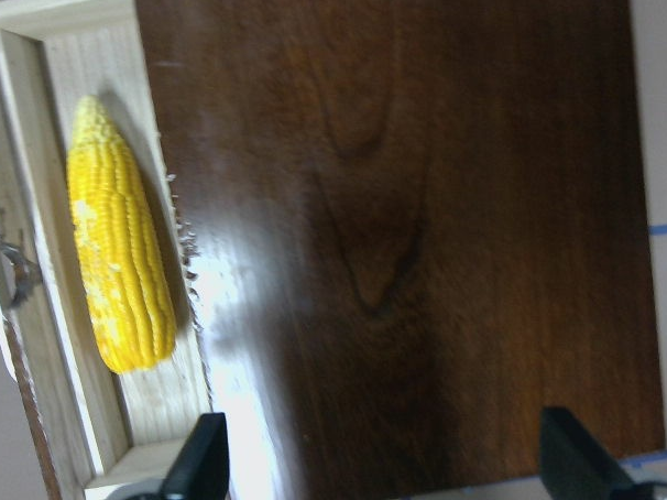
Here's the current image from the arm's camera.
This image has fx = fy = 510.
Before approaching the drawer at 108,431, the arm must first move 17.9cm to the left and 10.3cm down.
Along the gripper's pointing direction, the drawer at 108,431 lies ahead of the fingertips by 19.2cm.
